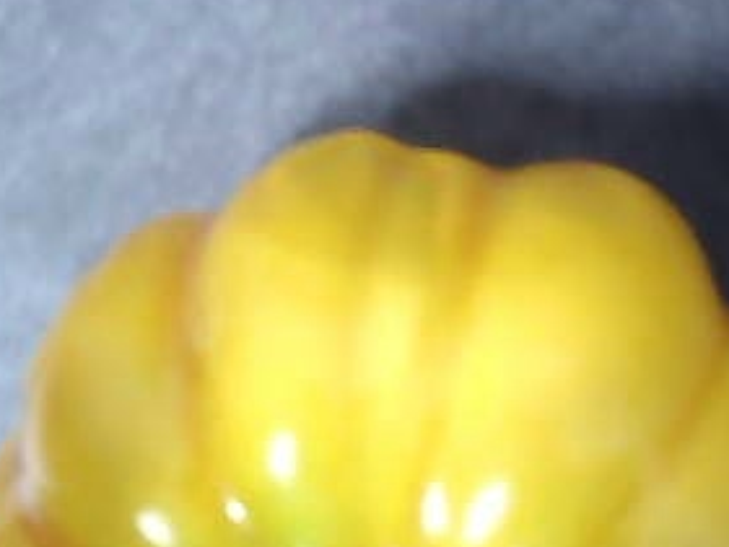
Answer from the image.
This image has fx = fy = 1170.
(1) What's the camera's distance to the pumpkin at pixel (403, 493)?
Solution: Roughly 3.4 in.
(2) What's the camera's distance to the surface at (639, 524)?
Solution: Roughly 3.4 in.
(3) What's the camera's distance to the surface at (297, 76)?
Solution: Roughly 5.1 in.
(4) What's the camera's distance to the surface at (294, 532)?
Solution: Roughly 3.4 in.
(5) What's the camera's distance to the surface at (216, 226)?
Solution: Roughly 3.9 in.
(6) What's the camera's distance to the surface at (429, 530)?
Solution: Roughly 3.4 in.
